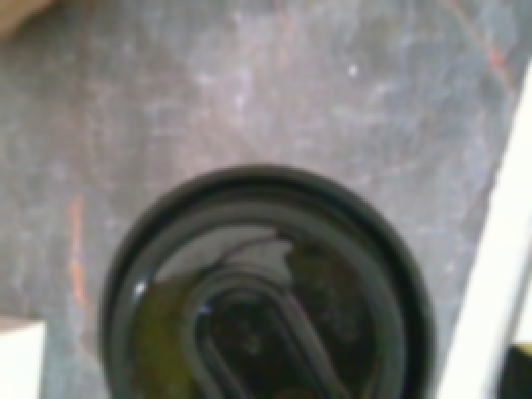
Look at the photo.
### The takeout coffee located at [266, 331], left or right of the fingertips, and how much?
right: 0.6 cm

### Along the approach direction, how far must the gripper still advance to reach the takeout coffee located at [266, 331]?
2.9 cm

